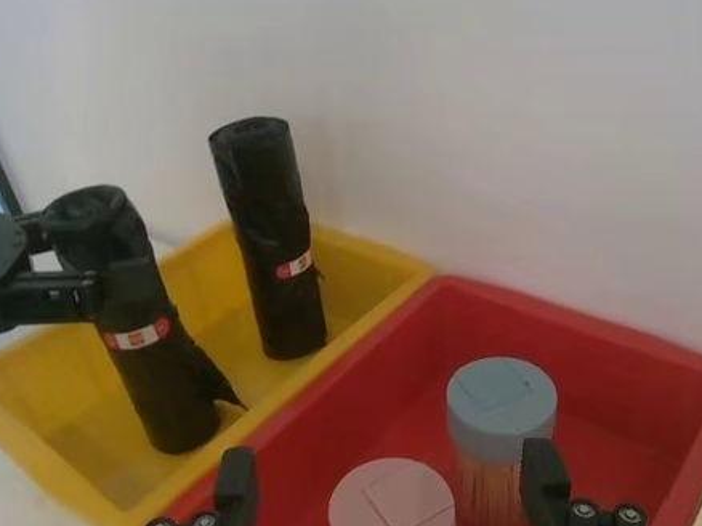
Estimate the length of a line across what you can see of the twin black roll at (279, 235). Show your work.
True span ≈ 4.5 cm
Endpoints: (240, 246), (309, 228)
Span in the image = sqrt((309 - 240)^2 + (246 - 228)^2) = 71 px
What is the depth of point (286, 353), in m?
0.434
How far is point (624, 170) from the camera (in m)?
0.315
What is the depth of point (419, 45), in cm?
34.9
